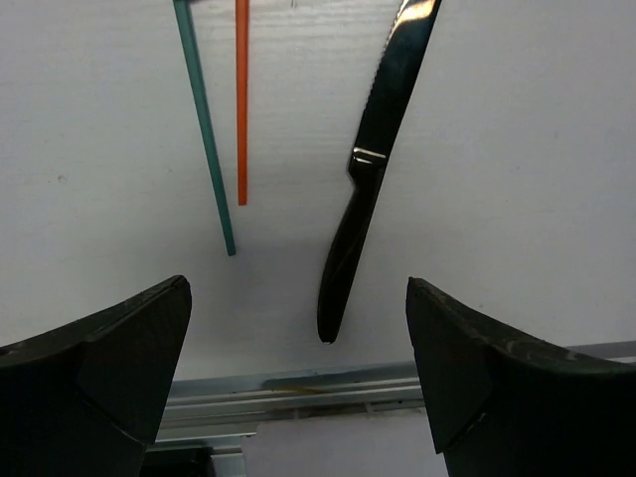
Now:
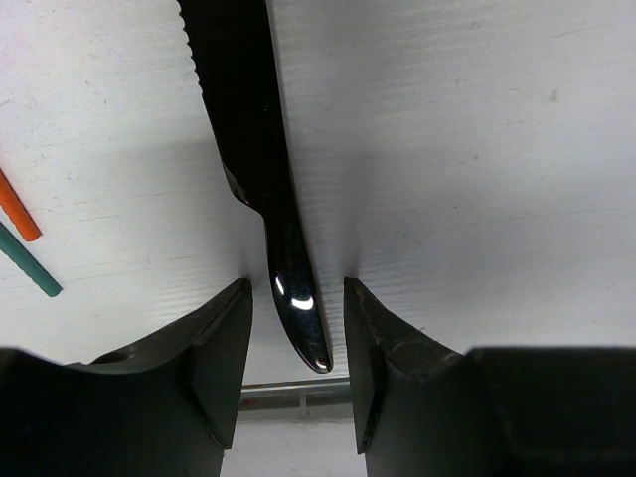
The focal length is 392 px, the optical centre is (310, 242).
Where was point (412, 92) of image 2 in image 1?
[487, 126]
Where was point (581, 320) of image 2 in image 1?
[590, 304]
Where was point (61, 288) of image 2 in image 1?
[237, 251]
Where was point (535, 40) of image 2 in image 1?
[545, 104]
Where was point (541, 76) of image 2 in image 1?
[549, 122]
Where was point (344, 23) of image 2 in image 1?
[458, 89]
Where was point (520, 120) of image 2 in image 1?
[541, 146]
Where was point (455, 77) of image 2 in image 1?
[508, 120]
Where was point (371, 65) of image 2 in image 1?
[468, 110]
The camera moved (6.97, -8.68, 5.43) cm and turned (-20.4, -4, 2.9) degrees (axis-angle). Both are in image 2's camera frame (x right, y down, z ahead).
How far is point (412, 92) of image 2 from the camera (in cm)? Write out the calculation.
Match in image 1: (487, 126)
Lens distortion: small
Without the rotation = (487, 126) rotated by (20.4, 4, -2.9) degrees = (551, -74)
Disparity in y = -74 - 92 = -166 px
Pixels from centre = -74 - 242 = -316 px
Depth = (focal length * move down - pixels from centre * move ahead) / disparity = (392 * (-8.68) - (-316) * 5.43) / (-166) = (-3402.56 - (-1715.88)) / (-166) = -1686.68 / (-166) = 10.2 cm
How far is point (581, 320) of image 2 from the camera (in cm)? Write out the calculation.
Match in image 1: (590, 304)
Lens distortion: small
Without the rotation = (590, 304) rotated by (20.4, 4, -2.9) degrees = (637, 146)
Disparity in y = 146 - 320 = -174 px
Pixels from centre = 146 - 242 = -96 px
Depth = (focal length * move down - pixels from centre * move ahead) / disparity = (392 * (-8.68) - (-96) * 5.43) / (-174) = (-3402.56 - (-521.28)) / (-174) = -2881.28 / (-174) = 16.6 cm
